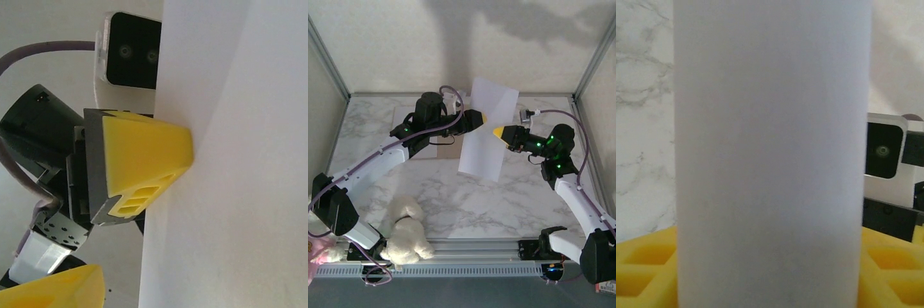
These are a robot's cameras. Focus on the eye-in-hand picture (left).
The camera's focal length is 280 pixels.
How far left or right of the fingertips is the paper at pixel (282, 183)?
right: 2.7 cm

